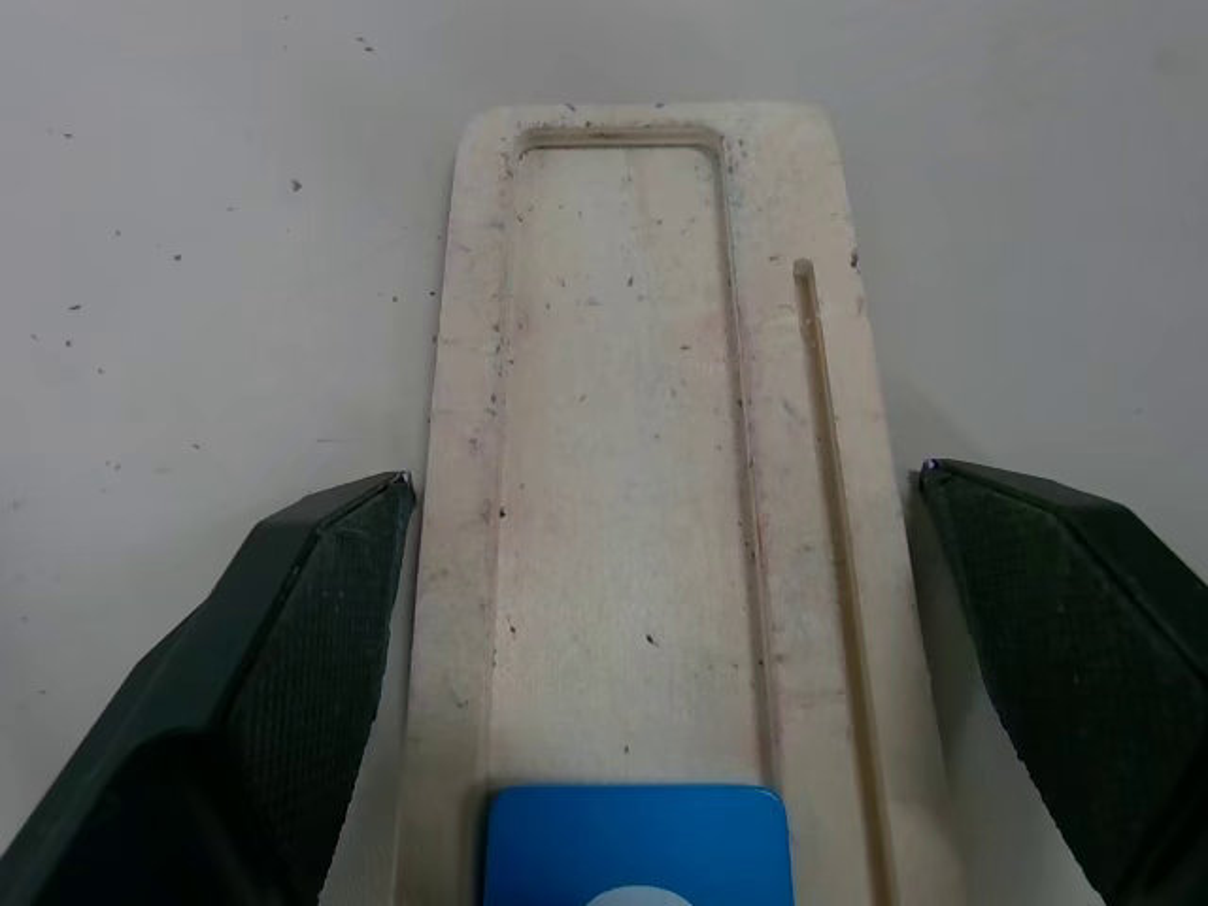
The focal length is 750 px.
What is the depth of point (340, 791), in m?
0.076
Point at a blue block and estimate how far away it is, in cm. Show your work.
Position in the image: (633, 846)
Endpoints: (484, 844), (788, 844)
Span in the image = 788 - 484 = 304 px
Real span ≈ 3.1 cm
Depth = focal length × real span / span in the image = 750 × 3.1 / 304 = 7.6 cm
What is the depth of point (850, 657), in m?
0.089
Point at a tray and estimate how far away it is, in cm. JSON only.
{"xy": [625, 416], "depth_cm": 10.1}
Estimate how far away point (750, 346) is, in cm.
10.3
